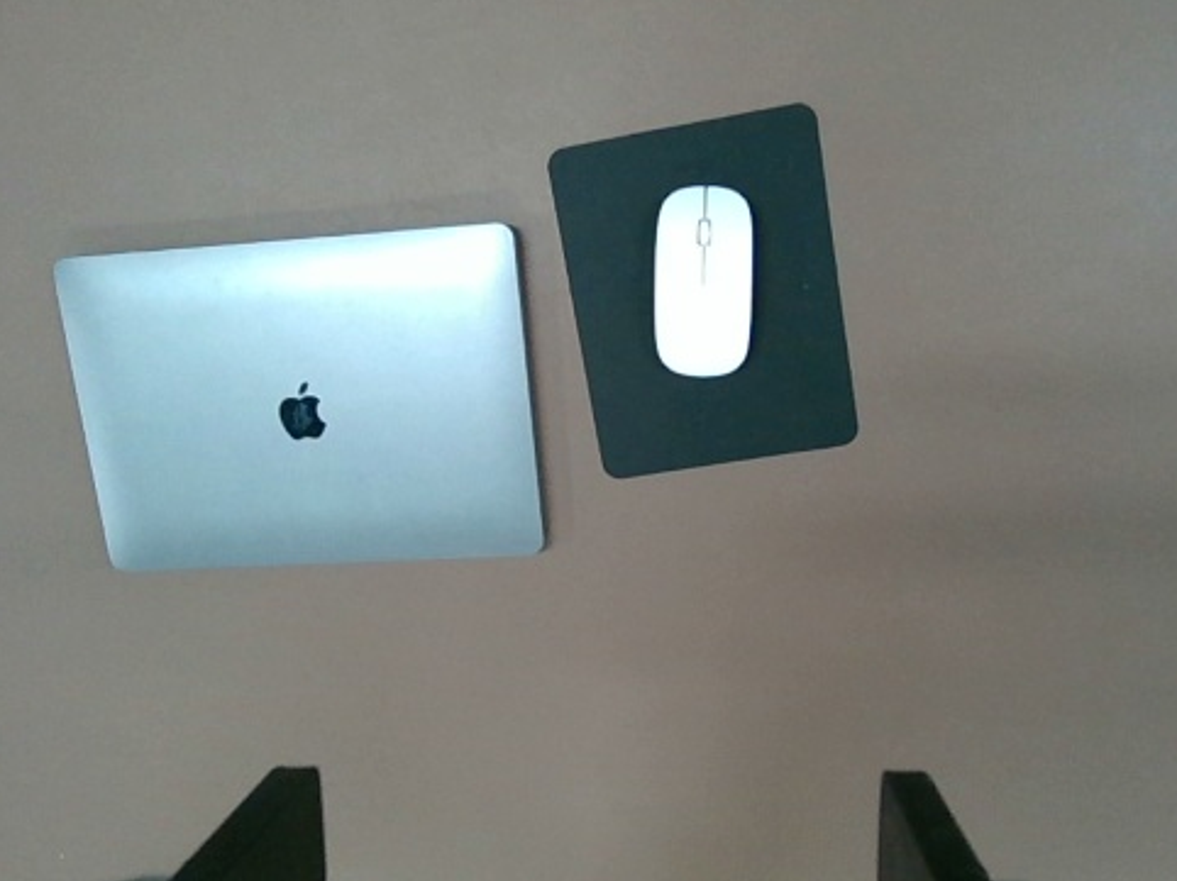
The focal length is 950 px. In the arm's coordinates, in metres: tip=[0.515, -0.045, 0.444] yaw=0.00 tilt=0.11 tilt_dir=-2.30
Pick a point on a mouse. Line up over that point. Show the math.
Mouse: pixel (704, 262)
Spot straight below the gripper: (696, 438)
Offset right in the image ~ 0.007 m
Offset up in the image ~ 0.110 m
Image right, in the arm's axes = (cos(yaw), sin(yaw)) = (cos(0.00), sin(0.00)) = (1.000, 0.000)
Image up, in the arm's axes = (-sin(yaw), cos(yaw)) = (0.000, 1.000)
Move = offset right * image right + offset up * image up = 0.007 * (1.000, 0.000) + 0.110 * (0.000, 1.000) = (0.007, 0.110) m
Target = tip + move = (0.515, -0.045) + (0.007, 0.110) = (0.522, 0.065) m
Length of the move = sqrt(0.007**2 + 0.110**2) = 0.110 m
Lined up before the move (within 0.02 m)? 0.110 >= 0.02, so no
